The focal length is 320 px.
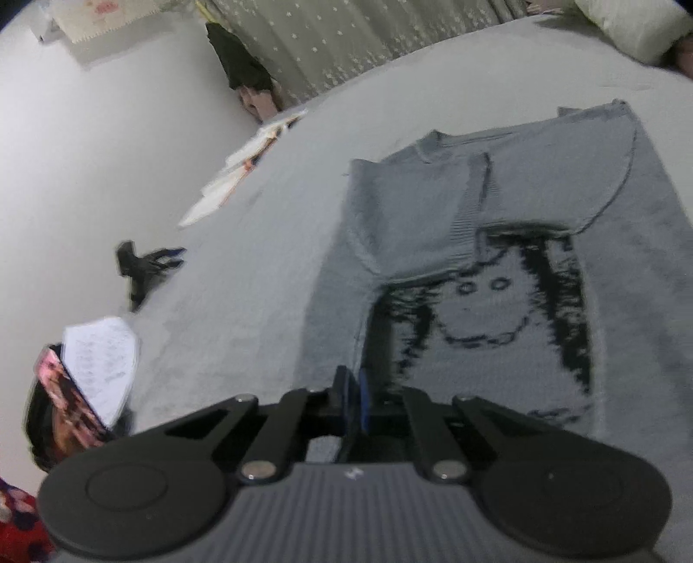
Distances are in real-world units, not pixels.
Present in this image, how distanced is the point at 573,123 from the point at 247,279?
1.378 ft

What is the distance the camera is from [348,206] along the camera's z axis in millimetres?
312

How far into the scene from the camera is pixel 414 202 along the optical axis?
280mm

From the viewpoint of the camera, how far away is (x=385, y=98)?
0.640 meters

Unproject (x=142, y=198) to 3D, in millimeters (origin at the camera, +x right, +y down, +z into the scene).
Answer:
(-1187, -565, 1464)

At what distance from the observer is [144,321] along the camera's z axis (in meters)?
0.597

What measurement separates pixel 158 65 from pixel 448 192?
237.1cm

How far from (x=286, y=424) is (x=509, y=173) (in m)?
0.271

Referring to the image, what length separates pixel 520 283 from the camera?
173 millimetres

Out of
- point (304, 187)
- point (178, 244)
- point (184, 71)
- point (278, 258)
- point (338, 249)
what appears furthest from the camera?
point (184, 71)

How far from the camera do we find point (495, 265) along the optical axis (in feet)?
0.630

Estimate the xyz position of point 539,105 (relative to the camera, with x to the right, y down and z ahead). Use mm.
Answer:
(233, -242, 301)

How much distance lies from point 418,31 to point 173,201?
6.239 ft

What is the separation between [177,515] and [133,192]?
1.936 meters

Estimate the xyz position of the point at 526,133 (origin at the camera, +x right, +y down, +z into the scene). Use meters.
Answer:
(0.180, -0.173, 0.269)

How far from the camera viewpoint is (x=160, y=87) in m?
1.489

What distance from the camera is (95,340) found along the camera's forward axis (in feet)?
1.703

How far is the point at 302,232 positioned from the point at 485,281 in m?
0.258

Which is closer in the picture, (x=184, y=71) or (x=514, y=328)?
(x=514, y=328)

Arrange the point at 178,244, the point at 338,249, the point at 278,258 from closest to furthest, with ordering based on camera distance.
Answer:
the point at 338,249
the point at 278,258
the point at 178,244

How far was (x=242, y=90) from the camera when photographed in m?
1.944

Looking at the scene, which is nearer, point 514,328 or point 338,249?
point 514,328

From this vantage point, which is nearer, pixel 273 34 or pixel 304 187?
pixel 304 187
